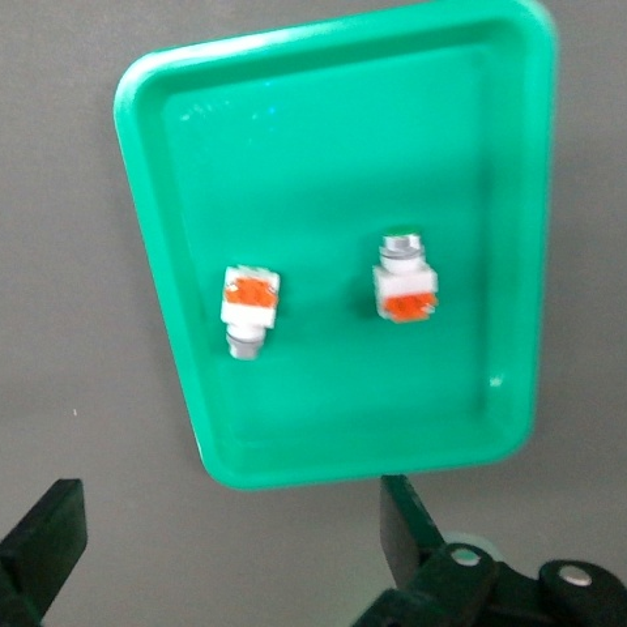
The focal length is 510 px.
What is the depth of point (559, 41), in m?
0.31
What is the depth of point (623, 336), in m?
0.39
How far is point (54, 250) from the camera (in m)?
0.38
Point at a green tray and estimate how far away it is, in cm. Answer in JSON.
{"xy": [278, 146], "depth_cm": 34.1}
